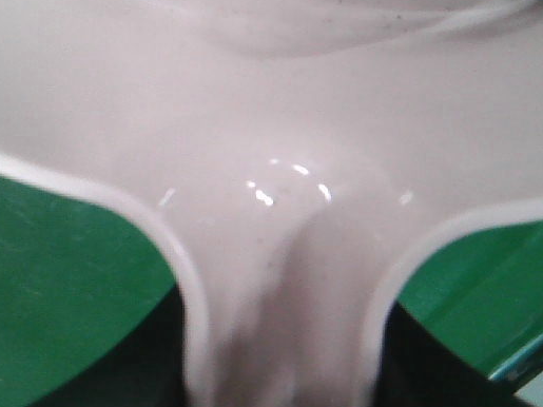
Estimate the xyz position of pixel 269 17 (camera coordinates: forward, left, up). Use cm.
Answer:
(14.4, 0.1, 5.3)

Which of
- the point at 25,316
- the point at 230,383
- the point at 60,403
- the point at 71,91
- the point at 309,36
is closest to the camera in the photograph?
the point at 60,403

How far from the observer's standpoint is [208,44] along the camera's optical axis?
5.69 inches

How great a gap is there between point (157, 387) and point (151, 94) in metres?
0.08

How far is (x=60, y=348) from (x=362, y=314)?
0.500 ft

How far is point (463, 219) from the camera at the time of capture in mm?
143

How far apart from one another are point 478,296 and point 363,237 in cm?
8.9

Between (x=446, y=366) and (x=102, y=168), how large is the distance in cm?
8.9

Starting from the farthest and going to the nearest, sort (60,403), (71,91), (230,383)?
(71,91)
(230,383)
(60,403)

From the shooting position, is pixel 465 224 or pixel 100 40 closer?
pixel 100 40

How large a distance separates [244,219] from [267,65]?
0.171 feet

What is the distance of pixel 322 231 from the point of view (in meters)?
0.11

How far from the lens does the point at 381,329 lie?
0.09 m

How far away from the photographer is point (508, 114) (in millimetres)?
127

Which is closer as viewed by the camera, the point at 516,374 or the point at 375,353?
the point at 375,353

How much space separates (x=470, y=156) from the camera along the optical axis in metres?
0.12

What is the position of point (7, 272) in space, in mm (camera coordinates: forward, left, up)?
(184, 91, -24)

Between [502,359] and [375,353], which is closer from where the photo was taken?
[375,353]

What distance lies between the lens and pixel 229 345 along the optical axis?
0.09 metres

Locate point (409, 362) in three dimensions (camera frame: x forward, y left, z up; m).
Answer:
(0.078, -0.020, -0.023)

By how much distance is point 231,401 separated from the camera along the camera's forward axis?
0.09m

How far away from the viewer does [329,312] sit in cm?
9.9

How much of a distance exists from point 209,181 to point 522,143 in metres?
0.07
